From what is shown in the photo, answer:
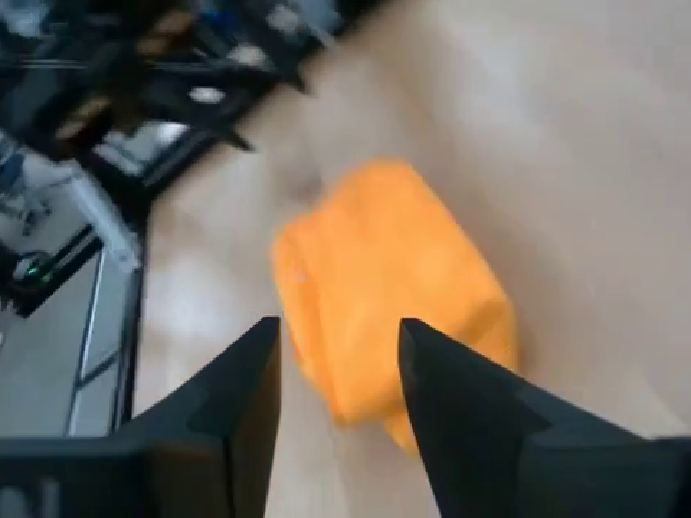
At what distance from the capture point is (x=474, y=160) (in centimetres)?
31.0

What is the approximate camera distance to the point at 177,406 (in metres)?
0.062

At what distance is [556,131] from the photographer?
11.09 inches

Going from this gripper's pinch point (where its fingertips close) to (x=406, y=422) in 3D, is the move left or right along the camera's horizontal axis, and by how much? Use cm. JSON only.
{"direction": "right", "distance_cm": 2.6}

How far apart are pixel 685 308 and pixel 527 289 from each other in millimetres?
63

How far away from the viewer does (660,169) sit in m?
0.234

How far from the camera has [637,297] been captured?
0.209m

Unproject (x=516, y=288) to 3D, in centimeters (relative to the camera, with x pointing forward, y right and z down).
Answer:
(24.4, 8.6, 1.5)

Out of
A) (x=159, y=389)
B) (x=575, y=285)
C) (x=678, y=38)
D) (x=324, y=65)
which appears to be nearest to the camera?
(x=575, y=285)

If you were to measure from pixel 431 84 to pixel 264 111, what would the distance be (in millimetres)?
246

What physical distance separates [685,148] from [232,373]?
248 millimetres

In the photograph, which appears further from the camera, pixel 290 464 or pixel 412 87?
pixel 412 87

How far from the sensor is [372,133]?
0.396 m

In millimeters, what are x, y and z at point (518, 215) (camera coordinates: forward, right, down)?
(267, 96, -24)

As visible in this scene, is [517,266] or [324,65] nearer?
[517,266]

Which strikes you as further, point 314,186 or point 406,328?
point 314,186

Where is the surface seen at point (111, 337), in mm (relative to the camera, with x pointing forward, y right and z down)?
(489, -256, 86)

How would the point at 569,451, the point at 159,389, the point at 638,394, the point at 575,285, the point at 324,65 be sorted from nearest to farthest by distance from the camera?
the point at 569,451, the point at 638,394, the point at 575,285, the point at 159,389, the point at 324,65

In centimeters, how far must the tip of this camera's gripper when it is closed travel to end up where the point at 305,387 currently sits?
19.3

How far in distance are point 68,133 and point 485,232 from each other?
23.9 centimetres

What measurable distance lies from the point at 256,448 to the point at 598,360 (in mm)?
179

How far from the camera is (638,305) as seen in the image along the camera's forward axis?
207mm

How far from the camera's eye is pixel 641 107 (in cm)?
25.7

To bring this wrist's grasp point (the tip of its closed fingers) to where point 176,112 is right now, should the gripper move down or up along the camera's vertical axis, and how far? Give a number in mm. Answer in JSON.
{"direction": "up", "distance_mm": 92}

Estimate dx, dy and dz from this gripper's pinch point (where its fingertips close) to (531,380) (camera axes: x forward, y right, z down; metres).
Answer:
(0.106, 0.081, 0.036)

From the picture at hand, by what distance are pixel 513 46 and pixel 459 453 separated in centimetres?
34.2

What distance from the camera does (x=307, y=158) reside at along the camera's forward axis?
43.8 centimetres
